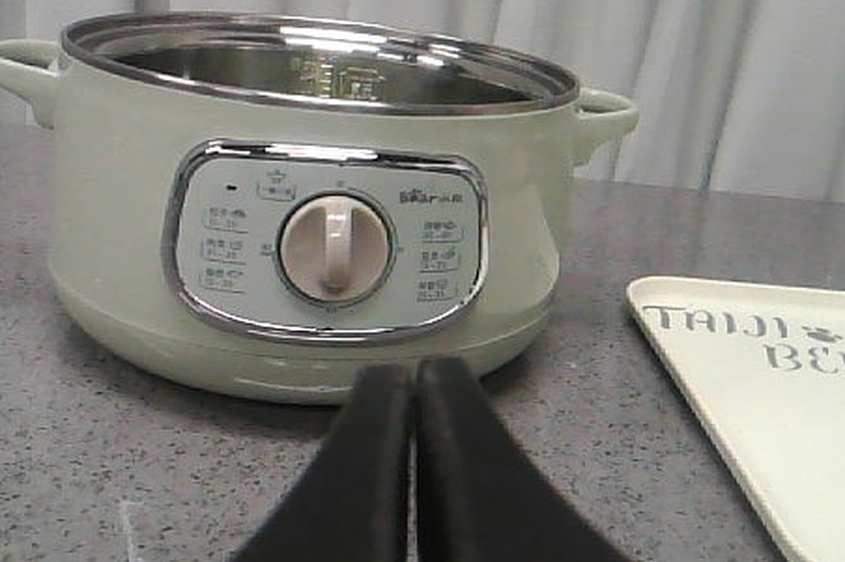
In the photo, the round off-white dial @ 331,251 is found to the left of the gripper.
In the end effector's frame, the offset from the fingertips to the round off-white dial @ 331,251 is 2.2 cm to the left, 6.5 cm down and 18.7 cm forward.
